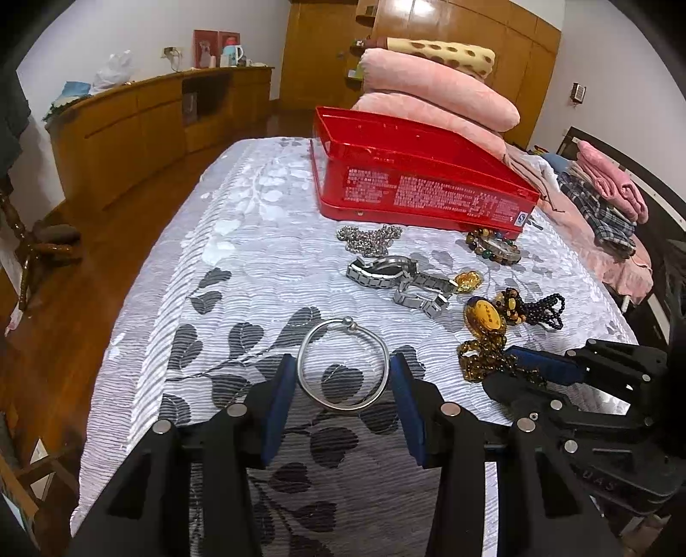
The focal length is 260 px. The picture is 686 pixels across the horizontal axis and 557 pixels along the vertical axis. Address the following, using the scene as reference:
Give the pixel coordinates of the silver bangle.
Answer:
[343,364]

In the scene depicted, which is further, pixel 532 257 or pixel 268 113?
pixel 268 113

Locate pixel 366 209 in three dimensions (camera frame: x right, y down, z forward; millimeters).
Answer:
(20, -70, 217)

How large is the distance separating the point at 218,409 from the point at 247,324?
0.051 metres

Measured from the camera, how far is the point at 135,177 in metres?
1.042

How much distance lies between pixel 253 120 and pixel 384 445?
2773 millimetres

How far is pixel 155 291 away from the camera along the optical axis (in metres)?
0.139

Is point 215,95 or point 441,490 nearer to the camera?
point 441,490

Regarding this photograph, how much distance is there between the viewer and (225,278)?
156mm

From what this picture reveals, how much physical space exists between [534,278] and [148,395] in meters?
0.329

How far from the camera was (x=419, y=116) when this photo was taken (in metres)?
0.787

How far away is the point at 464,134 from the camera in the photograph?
2.623ft

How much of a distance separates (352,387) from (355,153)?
0.529ft

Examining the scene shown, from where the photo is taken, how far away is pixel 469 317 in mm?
165

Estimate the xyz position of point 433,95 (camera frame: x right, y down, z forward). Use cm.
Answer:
(33.0, -71.8, 72.2)

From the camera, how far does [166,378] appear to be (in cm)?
10.5

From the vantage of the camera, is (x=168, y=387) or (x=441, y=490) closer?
(x=441, y=490)

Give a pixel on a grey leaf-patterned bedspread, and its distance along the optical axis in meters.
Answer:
(223, 300), 0.147 meters

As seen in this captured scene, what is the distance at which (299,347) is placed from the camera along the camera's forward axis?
135mm
